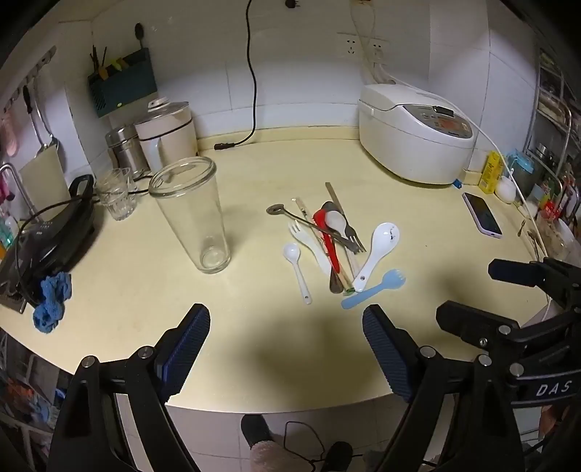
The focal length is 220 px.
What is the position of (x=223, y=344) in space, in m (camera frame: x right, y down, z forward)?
(-0.073, 0.119, 0.242)

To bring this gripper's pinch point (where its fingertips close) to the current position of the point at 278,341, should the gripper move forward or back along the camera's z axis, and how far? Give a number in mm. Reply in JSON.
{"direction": "forward", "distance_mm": 113}

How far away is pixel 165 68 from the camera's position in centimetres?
44.3

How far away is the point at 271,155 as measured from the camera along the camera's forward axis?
585 mm

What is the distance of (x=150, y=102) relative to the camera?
43.1cm

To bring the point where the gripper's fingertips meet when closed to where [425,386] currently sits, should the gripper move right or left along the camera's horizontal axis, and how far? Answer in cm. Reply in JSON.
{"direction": "right", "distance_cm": 4.6}

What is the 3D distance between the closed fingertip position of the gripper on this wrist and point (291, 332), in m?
0.14

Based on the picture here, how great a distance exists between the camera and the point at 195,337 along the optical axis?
0.09 m

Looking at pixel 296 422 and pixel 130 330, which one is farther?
pixel 296 422

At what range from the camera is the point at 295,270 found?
0.31m

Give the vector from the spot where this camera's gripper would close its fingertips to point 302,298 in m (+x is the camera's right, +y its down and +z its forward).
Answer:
(0.023, 0.034, 0.151)

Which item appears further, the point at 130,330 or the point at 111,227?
the point at 111,227

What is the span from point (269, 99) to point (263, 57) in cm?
13.9

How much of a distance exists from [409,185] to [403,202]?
0.08 metres

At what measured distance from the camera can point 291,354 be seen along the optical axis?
0.23 metres

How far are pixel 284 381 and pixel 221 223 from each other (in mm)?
209

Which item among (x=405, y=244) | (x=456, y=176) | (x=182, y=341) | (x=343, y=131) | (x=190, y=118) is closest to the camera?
(x=182, y=341)

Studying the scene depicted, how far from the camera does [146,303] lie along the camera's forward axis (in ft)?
0.93

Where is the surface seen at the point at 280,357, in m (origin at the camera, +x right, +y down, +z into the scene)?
(-0.004, 0.127, 0.229)

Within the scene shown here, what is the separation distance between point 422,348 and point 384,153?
498mm

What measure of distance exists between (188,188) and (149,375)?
19.5 centimetres

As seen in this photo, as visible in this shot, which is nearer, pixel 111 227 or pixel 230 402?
pixel 230 402

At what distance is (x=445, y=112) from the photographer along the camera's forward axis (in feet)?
1.08

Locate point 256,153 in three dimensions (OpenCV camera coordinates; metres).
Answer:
(-0.080, -0.260, 0.603)

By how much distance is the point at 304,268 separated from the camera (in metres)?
0.32

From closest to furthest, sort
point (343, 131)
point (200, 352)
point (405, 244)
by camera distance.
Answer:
point (200, 352)
point (405, 244)
point (343, 131)

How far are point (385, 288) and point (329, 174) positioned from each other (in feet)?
1.02
